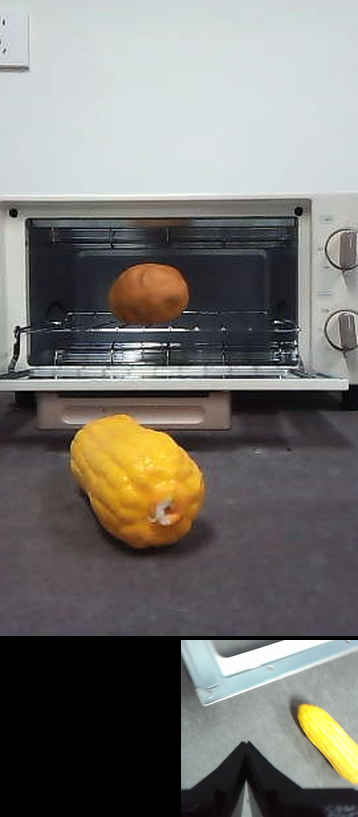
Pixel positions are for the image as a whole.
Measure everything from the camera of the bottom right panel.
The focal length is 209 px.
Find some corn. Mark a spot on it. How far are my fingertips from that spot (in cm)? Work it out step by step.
Where the fingertips would meet: pixel (247, 756), depth ~ 12.3 cm
Corn: pixel (336, 743), depth ~ 26.4 cm
Ahead = object depth - fingertip depth = 26.4 - 12.3 = 14.1 cm
Right of the fingertips ~ 11.3 cm
Down from the fingertips ~ 1.7 cm
Total distance = sqrt(ahead**2 + right**2 + down**2) = sqrt(14.1**2 + 11.3**2 + 1.7**2) = 18.1 cm
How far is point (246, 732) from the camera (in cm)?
26.5
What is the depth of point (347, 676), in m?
0.332
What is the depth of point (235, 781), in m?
0.087
